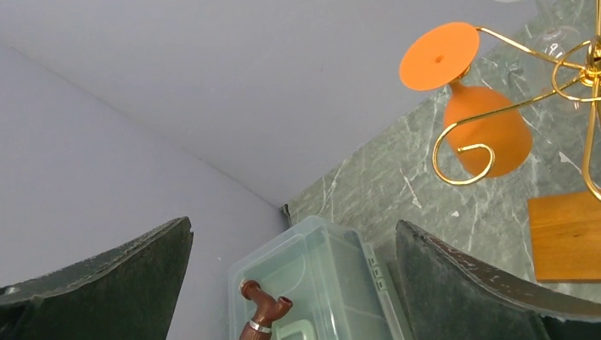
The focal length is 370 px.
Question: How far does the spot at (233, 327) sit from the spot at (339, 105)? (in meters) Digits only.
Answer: 0.467

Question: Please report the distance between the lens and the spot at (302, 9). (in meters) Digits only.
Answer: 0.619

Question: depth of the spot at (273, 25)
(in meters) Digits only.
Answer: 0.628

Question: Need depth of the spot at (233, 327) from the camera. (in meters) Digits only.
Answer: 0.515

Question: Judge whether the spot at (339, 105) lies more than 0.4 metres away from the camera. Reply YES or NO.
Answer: YES

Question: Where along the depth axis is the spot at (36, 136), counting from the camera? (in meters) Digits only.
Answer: 0.505

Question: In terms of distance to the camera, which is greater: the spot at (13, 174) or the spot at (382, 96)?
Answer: spot at (382, 96)

